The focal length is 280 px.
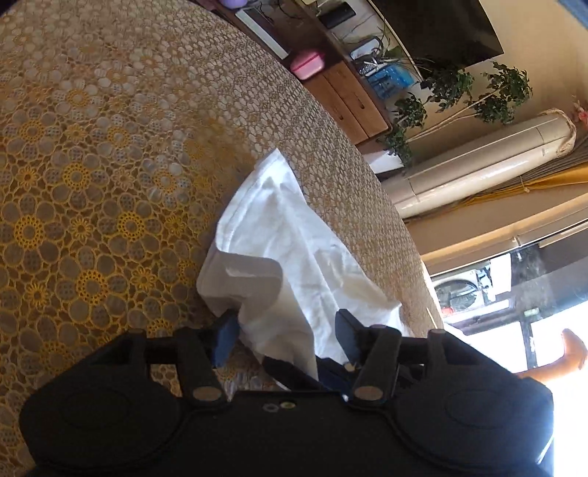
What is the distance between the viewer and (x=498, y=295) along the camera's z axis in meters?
1.96

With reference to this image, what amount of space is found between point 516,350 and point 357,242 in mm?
3007

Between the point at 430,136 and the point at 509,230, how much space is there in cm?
83.4

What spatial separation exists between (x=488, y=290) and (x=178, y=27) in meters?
2.55

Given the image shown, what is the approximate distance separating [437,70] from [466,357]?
1806 millimetres

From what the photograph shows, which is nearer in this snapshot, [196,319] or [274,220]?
[196,319]

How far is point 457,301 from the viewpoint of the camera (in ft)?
6.79

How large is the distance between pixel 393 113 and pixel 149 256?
186.1 cm

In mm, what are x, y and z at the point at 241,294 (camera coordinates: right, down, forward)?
(-26, 24, 150)

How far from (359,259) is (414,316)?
0.26 m

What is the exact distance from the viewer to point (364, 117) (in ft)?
4.66

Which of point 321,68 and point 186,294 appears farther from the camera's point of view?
point 321,68

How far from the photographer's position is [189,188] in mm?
180

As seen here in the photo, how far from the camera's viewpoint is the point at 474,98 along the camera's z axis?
4.092 ft

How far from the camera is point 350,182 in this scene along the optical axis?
1.467ft

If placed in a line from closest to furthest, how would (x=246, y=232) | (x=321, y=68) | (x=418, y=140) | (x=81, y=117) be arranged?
(x=81, y=117) → (x=246, y=232) → (x=321, y=68) → (x=418, y=140)

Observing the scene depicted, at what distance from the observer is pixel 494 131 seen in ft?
4.43

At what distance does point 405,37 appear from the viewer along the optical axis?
116.1 centimetres

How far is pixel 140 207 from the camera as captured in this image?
146mm

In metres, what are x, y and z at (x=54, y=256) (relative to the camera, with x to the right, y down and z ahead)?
(-0.114, 0.002, 0.098)

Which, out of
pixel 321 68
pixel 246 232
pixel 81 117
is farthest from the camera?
pixel 321 68

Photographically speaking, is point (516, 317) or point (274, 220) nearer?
point (274, 220)

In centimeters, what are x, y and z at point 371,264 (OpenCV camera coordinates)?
(12.4, 2.0, 40.4)
